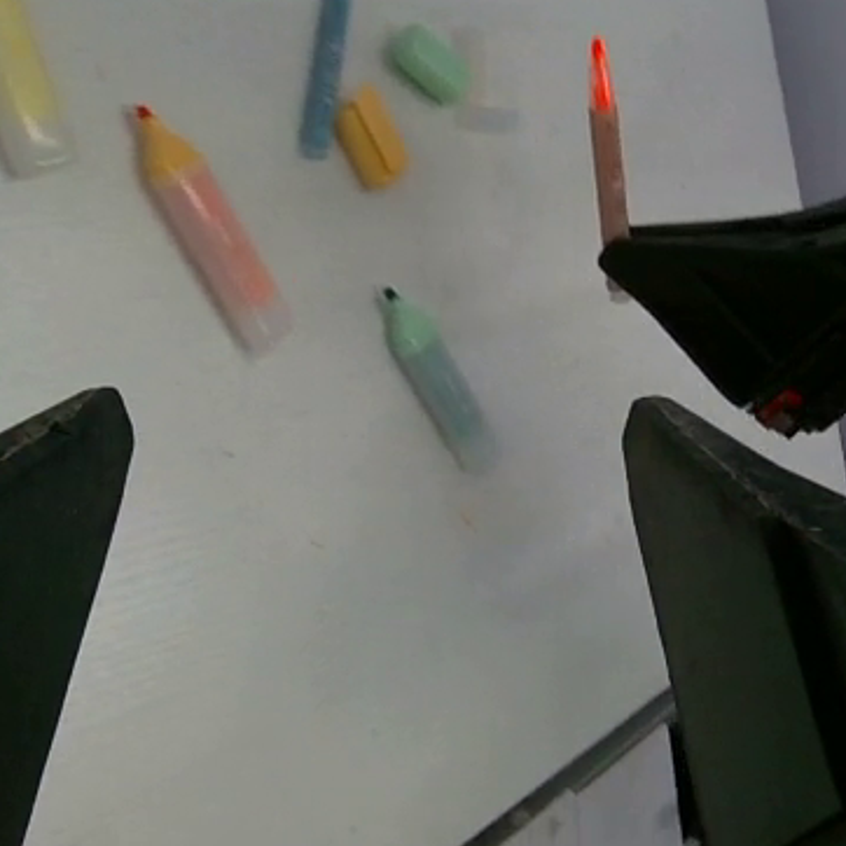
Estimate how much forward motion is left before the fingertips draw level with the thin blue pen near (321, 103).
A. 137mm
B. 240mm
B

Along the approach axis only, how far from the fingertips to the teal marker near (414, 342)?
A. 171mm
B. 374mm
A

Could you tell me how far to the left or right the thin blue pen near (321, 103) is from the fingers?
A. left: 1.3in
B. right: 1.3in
A

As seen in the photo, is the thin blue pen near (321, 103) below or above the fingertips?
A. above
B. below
A

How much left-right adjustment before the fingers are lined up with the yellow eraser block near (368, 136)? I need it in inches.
left: 0.5in

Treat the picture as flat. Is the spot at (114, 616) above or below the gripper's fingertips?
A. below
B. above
A

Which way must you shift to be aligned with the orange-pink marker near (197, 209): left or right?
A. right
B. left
B

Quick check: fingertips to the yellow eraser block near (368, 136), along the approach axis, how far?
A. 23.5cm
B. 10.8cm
A

